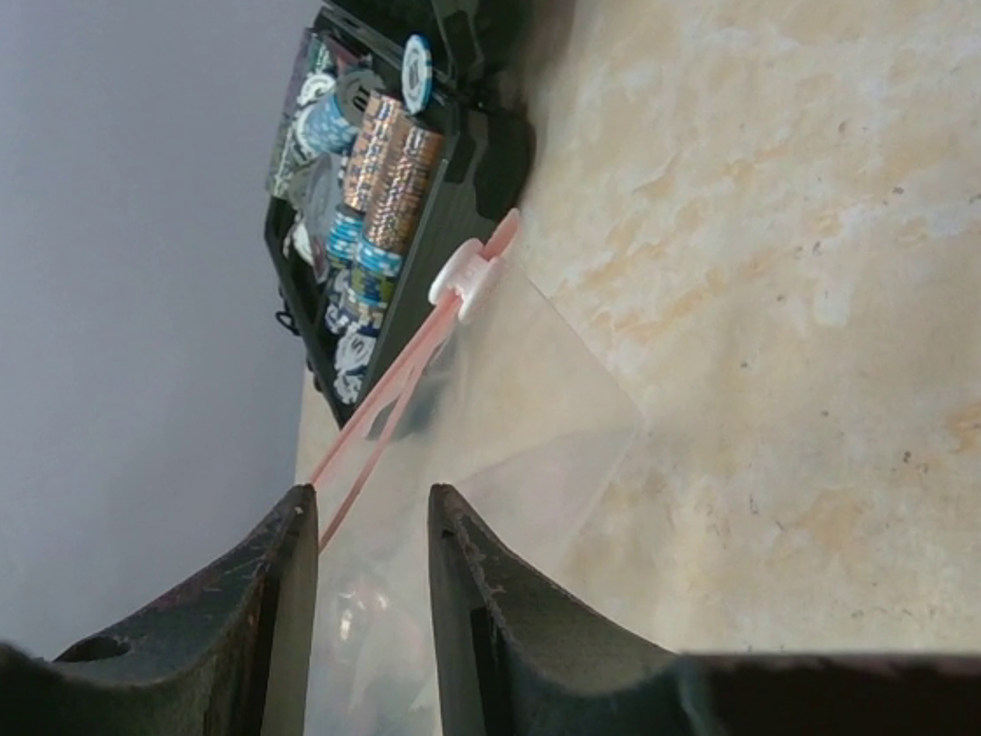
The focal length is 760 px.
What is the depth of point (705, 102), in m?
0.30
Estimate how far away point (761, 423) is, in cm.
25.9
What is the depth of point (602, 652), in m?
0.07
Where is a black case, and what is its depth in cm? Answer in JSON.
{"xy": [457, 6], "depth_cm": 34.1}
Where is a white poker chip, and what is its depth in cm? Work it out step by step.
Position in the image: (417, 49)
Opposite edges: (417, 35), (417, 112)
Size in pixels = 112 − 35 = 77 px
True size ≈ 3.9 cm
Depth = focal length × true size / size in pixels = 760 × 3.9 / 77 = 38.5 cm
